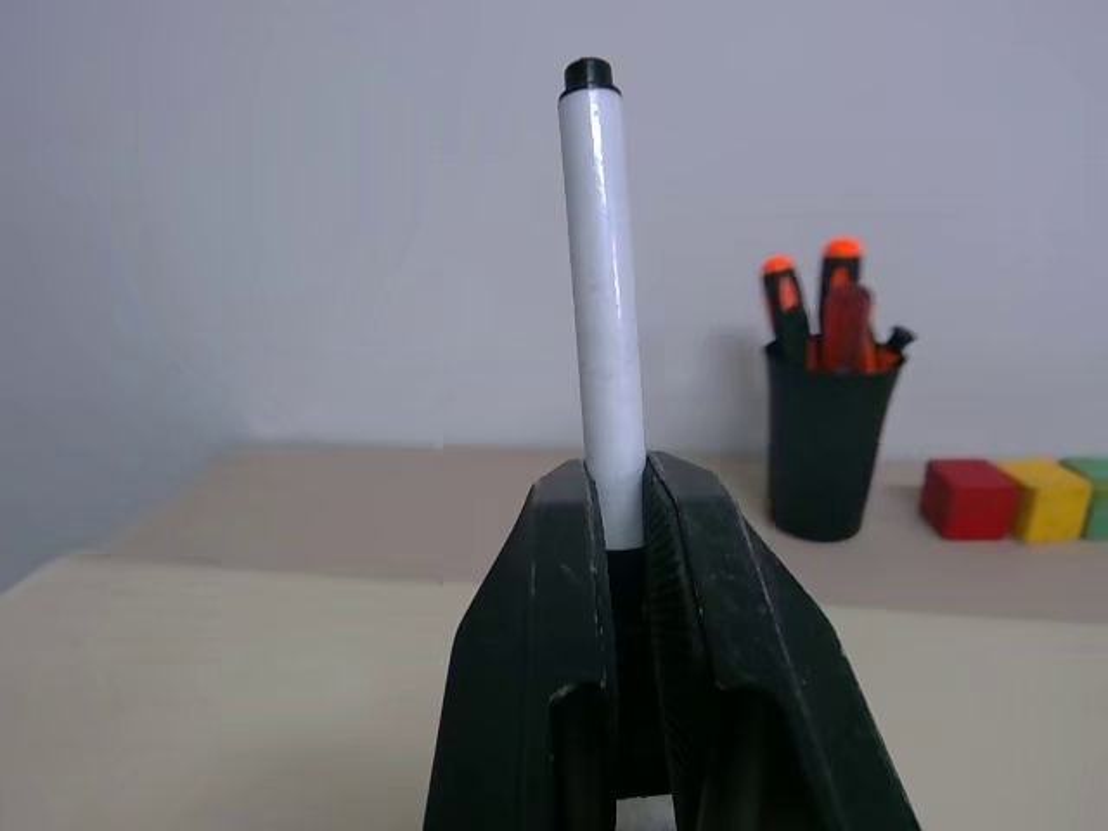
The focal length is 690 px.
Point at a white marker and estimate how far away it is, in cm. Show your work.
Location: (599, 295)
Edge pixels: (589, 89), (621, 546)
Apparent span = √((621 - 589)² + (546 - 89)²) = 458 px
Real span ≈ 6.4 cm
Distance = focal length × real span / apparent span = 690 × 6.4 / 458 = 9.6 cm
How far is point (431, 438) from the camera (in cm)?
58.1
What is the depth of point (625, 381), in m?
0.093
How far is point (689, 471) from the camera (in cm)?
8.7
